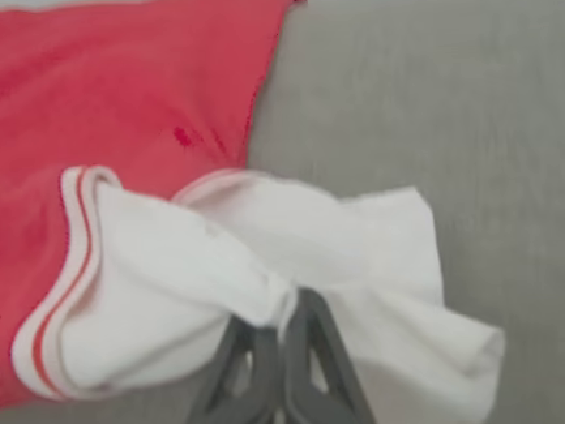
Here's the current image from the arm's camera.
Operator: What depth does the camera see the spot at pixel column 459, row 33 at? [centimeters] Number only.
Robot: 28.0
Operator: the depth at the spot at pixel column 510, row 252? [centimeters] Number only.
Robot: 21.2
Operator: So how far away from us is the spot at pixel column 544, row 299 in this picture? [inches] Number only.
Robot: 7.9
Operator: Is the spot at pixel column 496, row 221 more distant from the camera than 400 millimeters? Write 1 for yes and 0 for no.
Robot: 0
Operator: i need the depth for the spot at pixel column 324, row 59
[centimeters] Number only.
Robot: 28.9
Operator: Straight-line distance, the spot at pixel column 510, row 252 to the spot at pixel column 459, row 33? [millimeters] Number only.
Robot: 113
